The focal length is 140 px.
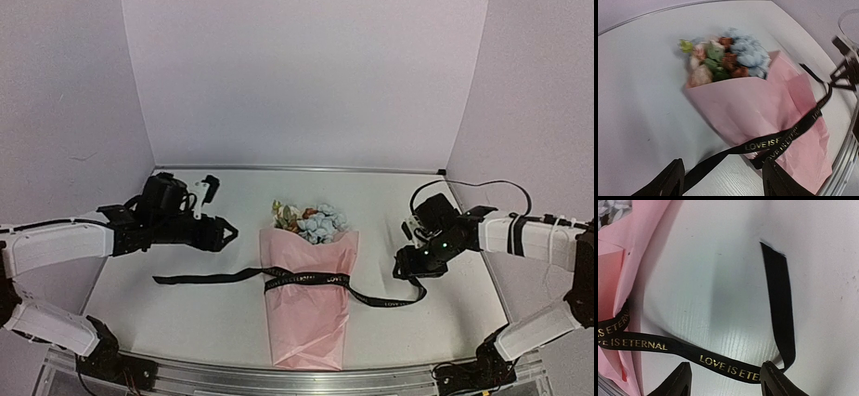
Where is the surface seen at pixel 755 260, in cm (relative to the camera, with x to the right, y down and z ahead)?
(3.1, -4.0, 14.4)

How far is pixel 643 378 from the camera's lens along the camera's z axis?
0.655ft

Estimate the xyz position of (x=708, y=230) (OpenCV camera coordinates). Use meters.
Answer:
(-0.020, -0.078, 0.149)

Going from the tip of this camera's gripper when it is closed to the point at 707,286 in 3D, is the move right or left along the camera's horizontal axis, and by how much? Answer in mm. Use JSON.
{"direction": "left", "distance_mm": 22}

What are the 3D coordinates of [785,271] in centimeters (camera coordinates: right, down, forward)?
(6.4, -2.8, 14.0)

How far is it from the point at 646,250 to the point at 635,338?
4.57 inches

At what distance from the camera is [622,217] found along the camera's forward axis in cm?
11.9

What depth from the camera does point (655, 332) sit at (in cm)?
17.8

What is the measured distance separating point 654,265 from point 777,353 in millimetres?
191

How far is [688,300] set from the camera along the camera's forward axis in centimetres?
16.3

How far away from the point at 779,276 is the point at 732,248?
2.32 inches

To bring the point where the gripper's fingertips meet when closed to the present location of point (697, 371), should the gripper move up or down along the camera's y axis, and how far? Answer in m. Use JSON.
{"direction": "down", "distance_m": 0.049}

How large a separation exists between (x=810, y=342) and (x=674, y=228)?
0.220 m

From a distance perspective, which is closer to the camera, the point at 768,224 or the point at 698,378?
the point at 768,224

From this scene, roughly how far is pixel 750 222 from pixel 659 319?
0.166 meters

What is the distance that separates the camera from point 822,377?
144 mm

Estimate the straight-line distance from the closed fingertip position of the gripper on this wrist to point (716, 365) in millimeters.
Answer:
81

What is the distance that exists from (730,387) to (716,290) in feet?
0.440

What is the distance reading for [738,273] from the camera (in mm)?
149

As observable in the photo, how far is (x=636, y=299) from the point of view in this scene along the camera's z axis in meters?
0.178

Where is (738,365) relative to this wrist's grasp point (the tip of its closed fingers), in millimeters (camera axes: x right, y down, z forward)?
(13, 32, 66)

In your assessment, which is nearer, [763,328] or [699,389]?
[763,328]

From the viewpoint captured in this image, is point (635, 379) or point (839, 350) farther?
point (635, 379)

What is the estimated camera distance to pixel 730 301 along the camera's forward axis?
6.07 inches

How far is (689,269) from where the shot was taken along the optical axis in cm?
15.8
